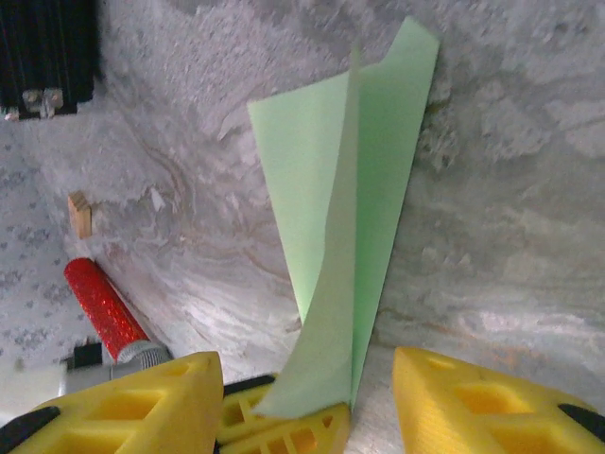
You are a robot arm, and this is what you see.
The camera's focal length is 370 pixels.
Query: How far off is point column 149, row 336 from whoever took this picture? Roughly is fine.
Result: 42 centimetres
Query: does the black case at column 47, row 47 sit closer to the lens than point column 336, row 78 does
Answer yes or no.
Result: no
Query: Taking depth into account, what's the distance between point column 88, row 43 and point column 33, row 282? Roughly is fine.
Result: 59 centimetres
